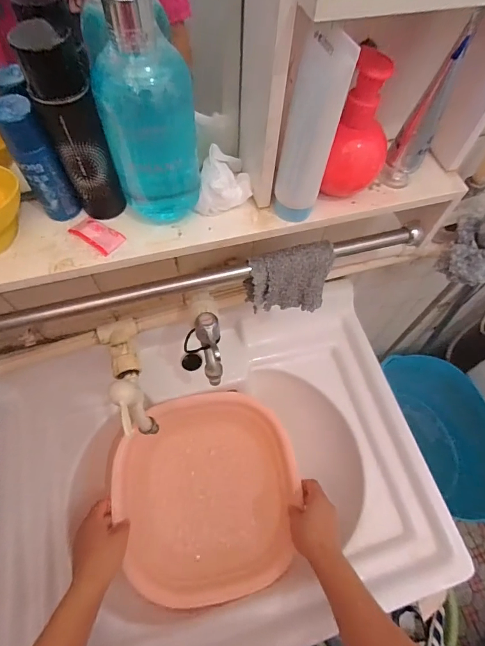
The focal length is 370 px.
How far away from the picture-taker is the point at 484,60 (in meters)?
0.309

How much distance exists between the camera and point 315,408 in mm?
639

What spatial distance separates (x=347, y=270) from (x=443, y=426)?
3.309 ft

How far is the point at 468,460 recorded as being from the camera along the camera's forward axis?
3.977 feet

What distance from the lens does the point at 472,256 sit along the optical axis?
1.606 feet

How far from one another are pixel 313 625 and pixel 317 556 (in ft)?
0.389

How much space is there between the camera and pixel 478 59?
31.2 centimetres

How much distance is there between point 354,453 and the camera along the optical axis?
0.583m

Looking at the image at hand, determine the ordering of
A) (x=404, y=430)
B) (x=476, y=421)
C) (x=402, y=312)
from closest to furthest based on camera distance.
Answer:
1. (x=404, y=430)
2. (x=402, y=312)
3. (x=476, y=421)

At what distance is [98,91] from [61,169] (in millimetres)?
81

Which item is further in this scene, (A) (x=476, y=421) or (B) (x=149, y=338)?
(A) (x=476, y=421)

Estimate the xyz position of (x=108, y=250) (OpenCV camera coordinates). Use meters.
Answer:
(-0.117, -0.063, 0.320)

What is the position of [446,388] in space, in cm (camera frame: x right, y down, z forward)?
(70.5, 22.6, 126.8)

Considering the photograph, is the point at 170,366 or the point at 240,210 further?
the point at 170,366

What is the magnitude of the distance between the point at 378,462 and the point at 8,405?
1.887 feet

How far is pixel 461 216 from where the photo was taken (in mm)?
507

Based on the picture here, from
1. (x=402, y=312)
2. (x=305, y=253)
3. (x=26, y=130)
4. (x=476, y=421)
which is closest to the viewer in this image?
(x=26, y=130)

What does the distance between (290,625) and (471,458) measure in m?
0.987

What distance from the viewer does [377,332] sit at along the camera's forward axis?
98.5 centimetres

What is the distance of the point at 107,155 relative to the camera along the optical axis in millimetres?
287

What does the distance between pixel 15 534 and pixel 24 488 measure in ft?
0.194

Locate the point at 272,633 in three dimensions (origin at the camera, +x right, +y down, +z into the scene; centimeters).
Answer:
(3.9, 40.8, 48.3)
